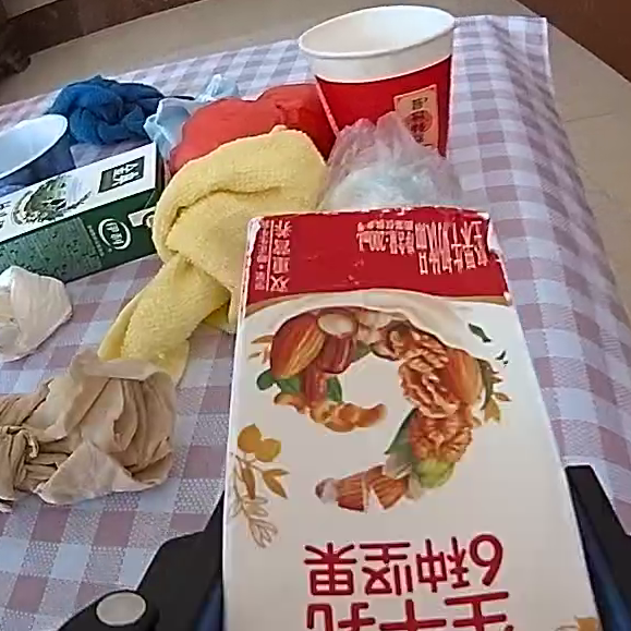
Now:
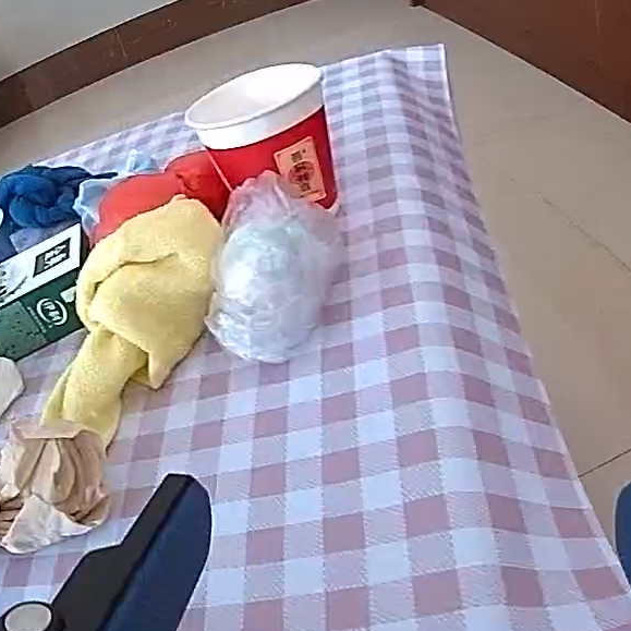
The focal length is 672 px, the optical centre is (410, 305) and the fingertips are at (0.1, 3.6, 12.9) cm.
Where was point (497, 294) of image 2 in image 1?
[609, 285]
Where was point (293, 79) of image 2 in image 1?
[421, 22]
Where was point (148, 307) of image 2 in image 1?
[239, 243]
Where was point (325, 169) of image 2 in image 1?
[441, 123]
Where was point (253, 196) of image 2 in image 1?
[373, 138]
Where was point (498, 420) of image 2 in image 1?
[620, 419]
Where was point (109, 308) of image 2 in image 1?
[194, 238]
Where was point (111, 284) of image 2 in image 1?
[198, 212]
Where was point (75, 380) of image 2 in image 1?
[143, 314]
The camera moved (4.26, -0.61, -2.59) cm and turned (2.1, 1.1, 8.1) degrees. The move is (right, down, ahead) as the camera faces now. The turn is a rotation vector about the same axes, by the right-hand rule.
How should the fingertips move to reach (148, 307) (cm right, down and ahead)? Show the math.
In image 1: (239, 243)
Lens distortion: too large to triangulate
Estimated depth ≈ 28.8 cm
Right of the camera ≈ -11.9 cm
Down from the camera ≈ 0.1 cm
From the fingertips = (right, down, depth) - fingertips = (-11.9, 0.1, 28.8) - (0.1, 3.6, 12.9) = (-12.0, -3.5, 15.9) cm
Between the fingers? no
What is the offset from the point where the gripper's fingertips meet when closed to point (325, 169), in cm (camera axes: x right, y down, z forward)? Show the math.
In image 1: (441, 123)
Lens distortion: small
Without the rotation = (441, 123) rotated by (-2.1, -1.1, -8.1) degrees = (404, 148)
Disparity in x = 404 - 325 = 79 px
Pixels from centre = 404 - 410 = -6 px
Depth = (focal length * move right - pixels from centre * move ahead) / disparity = (672 * 4.26 - (-6) * (-2.59)) / 79 = (2862.72 - 15.54) / 79 = 2847.18 / 79 = 36.0 cm
Right of the camera ≈ -4.7 cm
Down from the camera ≈ -7.4 cm
From the fingertips = (right, down, depth) - fingertips = (-4.7, -7.4, 36.0) - (0.1, 3.6, 12.9) = (-4.8, -11.0, 23.1) cm
Between the fingers? no
